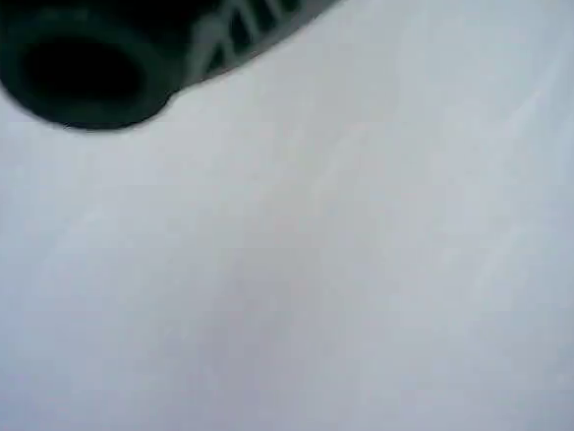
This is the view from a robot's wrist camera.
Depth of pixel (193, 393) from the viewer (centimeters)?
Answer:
That's 30.4 cm.
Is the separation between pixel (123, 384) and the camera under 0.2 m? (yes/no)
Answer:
No.
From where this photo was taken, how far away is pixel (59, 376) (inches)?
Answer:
Roughly 12.2 in from the viewpoint.
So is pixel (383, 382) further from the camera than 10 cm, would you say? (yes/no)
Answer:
Yes.
